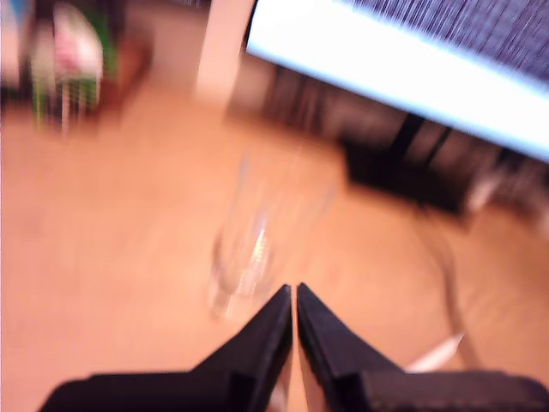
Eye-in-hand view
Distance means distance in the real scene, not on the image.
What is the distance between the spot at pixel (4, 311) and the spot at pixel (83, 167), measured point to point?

about 6.3 inches

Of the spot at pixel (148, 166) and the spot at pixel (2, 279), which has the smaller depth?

the spot at pixel (2, 279)

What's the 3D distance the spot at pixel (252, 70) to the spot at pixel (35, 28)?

about 10.6 inches

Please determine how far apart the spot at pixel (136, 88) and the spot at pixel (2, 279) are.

about 12.9 inches

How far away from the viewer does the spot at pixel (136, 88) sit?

about 19.8 inches

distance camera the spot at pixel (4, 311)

about 9.1 inches

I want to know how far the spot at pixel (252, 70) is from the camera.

about 22.4 inches

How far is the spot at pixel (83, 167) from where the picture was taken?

about 14.0 inches

